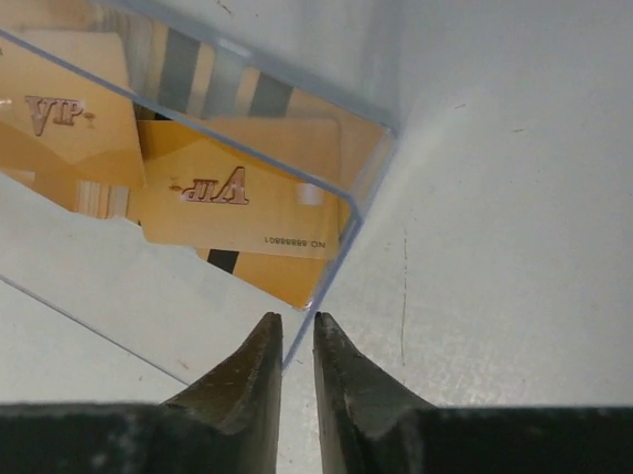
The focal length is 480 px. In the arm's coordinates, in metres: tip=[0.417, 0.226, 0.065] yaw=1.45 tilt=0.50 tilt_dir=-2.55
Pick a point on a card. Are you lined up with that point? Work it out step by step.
Card: pixel (218, 201)
Spot straight below the gripper: (337, 257)
Gap right in the picture: about -0.044 m
Gap up in the picture: about 0.022 m
Picture right, in the arm's axes = (cos(yaw), sin(yaw)) = (cos(1.45), sin(1.45)) = (0.121, 0.993)
Picture up, in the arm's axes = (-sin(yaw), cos(yaw)) = (-0.993, 0.121)
Move = gap right * picture right + gap up * picture up = -0.044 * (0.121, 0.993) + 0.022 * (-0.993, 0.121) = (-0.027, -0.041) m
Target = tip + move = (0.417, 0.226) + (-0.027, -0.041) = (0.390, 0.185) m
Distance to move = sqrt((-0.027)^2 + (-0.041)^2) = 0.049 m
Lined up (within 0.02 m)? 0.049 >= 0.02, so no
